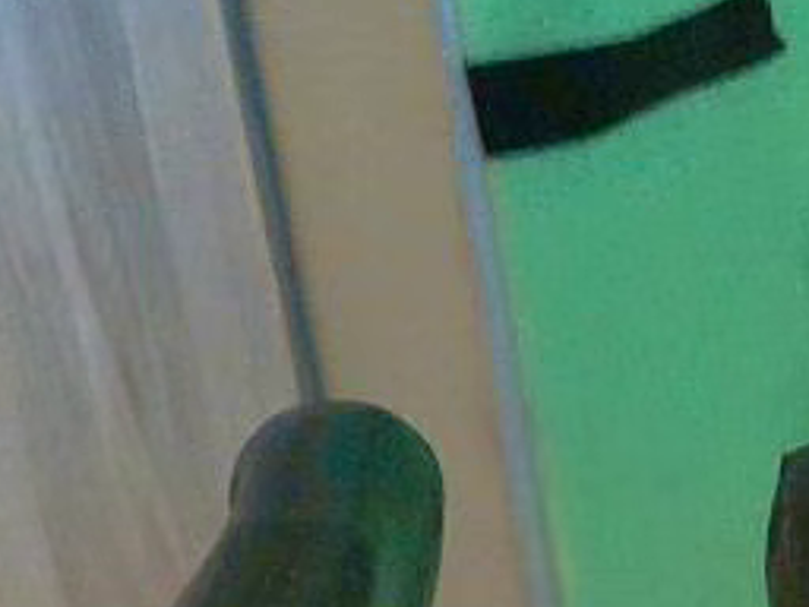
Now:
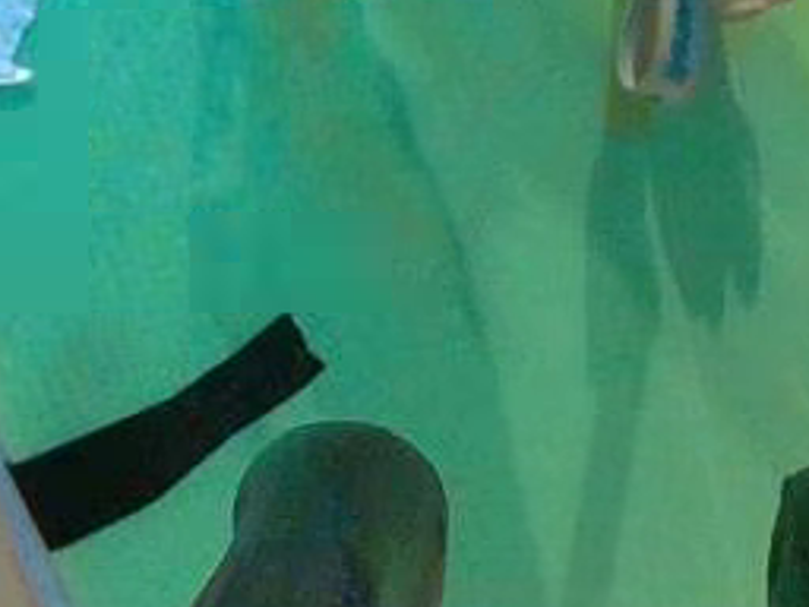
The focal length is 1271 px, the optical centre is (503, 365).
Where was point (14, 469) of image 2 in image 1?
[470, 71]
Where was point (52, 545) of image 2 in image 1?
[490, 152]
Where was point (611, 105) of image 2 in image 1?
out of view
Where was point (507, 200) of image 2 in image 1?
out of view
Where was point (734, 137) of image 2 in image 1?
out of view
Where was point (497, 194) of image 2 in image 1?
out of view
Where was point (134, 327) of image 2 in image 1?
out of view
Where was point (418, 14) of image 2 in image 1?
out of view
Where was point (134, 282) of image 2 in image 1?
out of view
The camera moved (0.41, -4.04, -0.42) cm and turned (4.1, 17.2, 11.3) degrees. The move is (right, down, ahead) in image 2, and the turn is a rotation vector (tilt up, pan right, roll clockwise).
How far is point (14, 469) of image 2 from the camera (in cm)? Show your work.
Same point in image 1: (470, 71)
Lens distortion: small
With the camera's turn undone = (470, 71) rotated by (-4.1, -17.2, -11.3) degrees = (26, 202)
Disparity in y = 202 - 469 = -267 px
Pixels from centre = 202 - 365 = -163 px
Depth = (focal length * move down - pixels from centre * move ahead) / disparity = (1271 * (-4.04) - (-163) * (-0.42)) / (-267) = (-5134.84 - 68.46) / (-267) = -5203.3 / (-267) = 19.5 cm
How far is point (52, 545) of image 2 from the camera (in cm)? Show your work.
Same point in image 1: (490, 152)
Lens distortion: small
With the camera's turn undone = (490, 152) rotated by (-4.1, -17.2, -11.3) degrees = (64, 282)
Disparity in y = 282 - 545 = -263 px
Pixels from centre = 282 - 365 = -83 px
Depth = (focal length * move down - pixels from centre * move ahead) / disparity = (1271 * (-4.04) - (-83) * (-0.42)) / (-263) = (-5134.84 - 34.86) / (-263) = -5169.7 / (-263) = 19.7 cm
